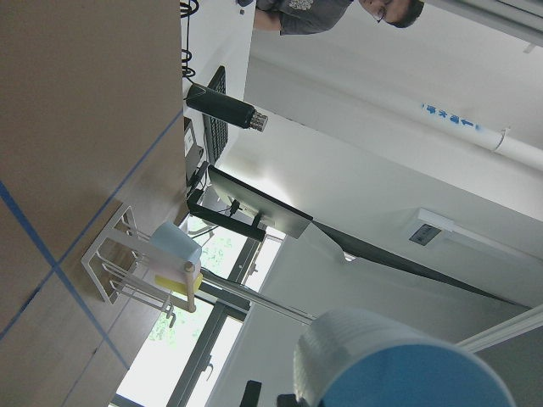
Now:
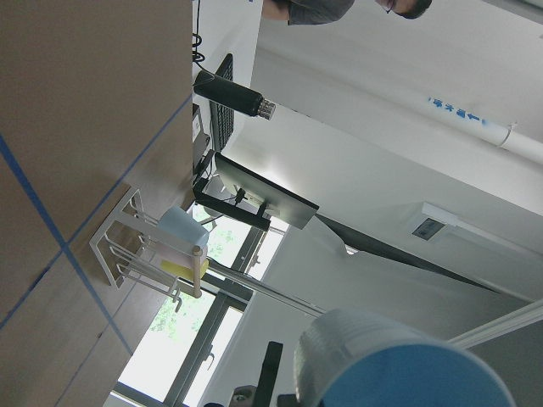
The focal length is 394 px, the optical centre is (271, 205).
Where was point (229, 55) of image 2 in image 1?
[221, 67]
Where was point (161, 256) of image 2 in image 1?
[155, 271]
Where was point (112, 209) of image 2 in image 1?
[103, 227]
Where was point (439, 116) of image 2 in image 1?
[432, 122]
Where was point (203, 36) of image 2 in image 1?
[193, 51]
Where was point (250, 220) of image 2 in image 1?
[245, 231]
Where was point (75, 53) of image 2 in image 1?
[61, 76]
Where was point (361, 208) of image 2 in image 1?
[357, 215]
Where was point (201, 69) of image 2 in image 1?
[192, 84]
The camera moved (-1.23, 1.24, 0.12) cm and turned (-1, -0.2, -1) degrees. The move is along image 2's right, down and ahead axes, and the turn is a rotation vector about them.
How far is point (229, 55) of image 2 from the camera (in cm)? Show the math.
In image 1: (221, 67)
Lens distortion: small
With the camera's turn undone = (221, 67) rotated by (1, 0.2, 1) degrees = (225, 58)
Shift in x = 225 − 229 = -4 px, too small to triangulate
Depth by eye ≈ 123.5 cm
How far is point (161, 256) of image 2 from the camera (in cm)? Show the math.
In image 1: (155, 271)
Lens distortion: small
With the camera's turn undone = (155, 271) rotated by (1, 0.2, 1) degrees = (156, 262)
Shift in y = 262 − 256 = 6 px, too small to triangulate
Depth by eye ≈ 80.4 cm
